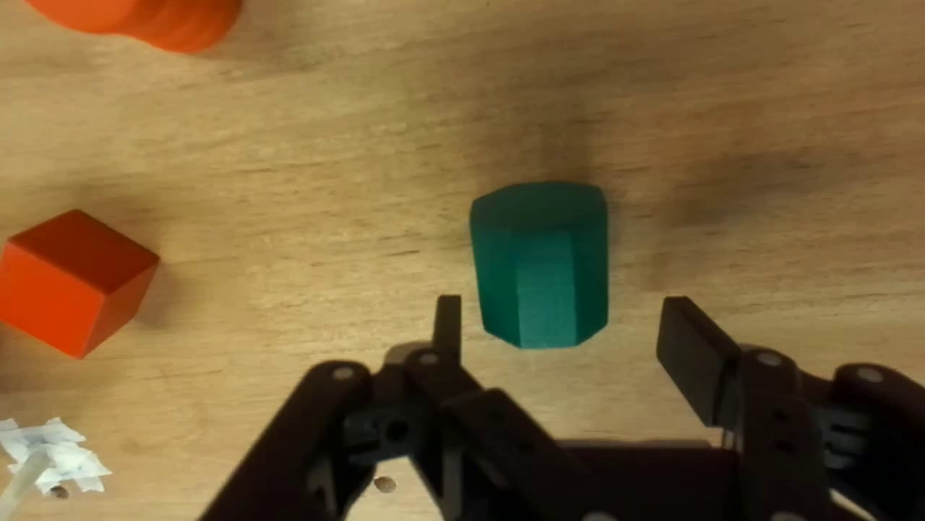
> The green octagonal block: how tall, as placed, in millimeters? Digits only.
38
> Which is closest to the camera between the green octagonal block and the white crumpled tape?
green octagonal block
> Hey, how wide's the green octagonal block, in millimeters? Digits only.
37
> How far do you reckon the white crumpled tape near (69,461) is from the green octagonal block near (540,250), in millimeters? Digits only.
244
